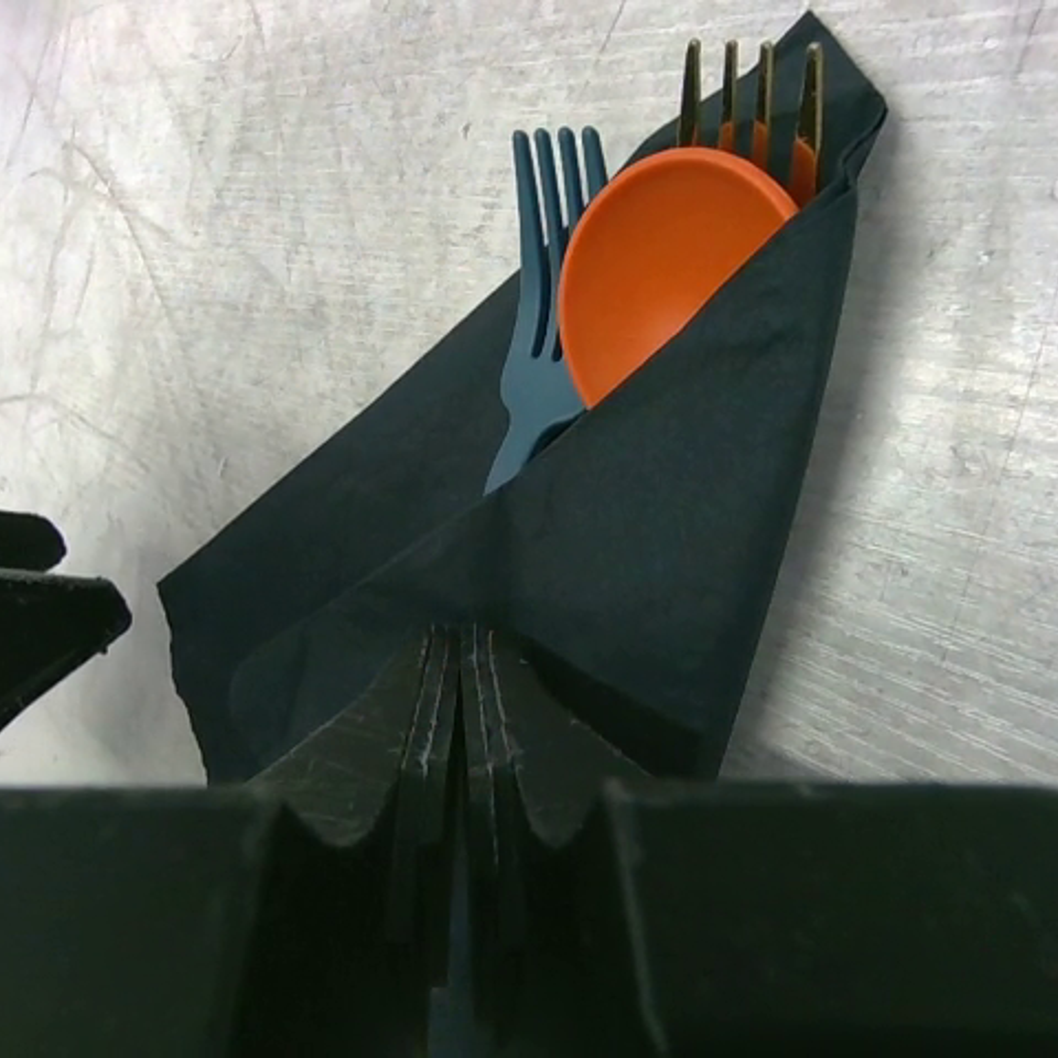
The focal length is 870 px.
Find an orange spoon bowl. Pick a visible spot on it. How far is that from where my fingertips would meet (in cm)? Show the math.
Where the fingertips would meet: at (445, 635), depth: about 14.9 cm
Orange spoon bowl: at (684, 214), depth: about 12.0 cm
Ahead = object depth - fingertip depth = 12.0 - 14.9 = -2.9 cm
Right of the fingertips: about 3.4 cm
Down from the fingertips: about -6.2 cm
Total distance = sqrt(ahead^2 + right^2 + down^2) = sqrt((-2.9)^2 + 3.4^2 + (-6.2)^2) = 7.6 cm
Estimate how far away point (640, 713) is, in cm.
13.2
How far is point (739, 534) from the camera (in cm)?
12.1
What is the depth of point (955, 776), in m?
0.109
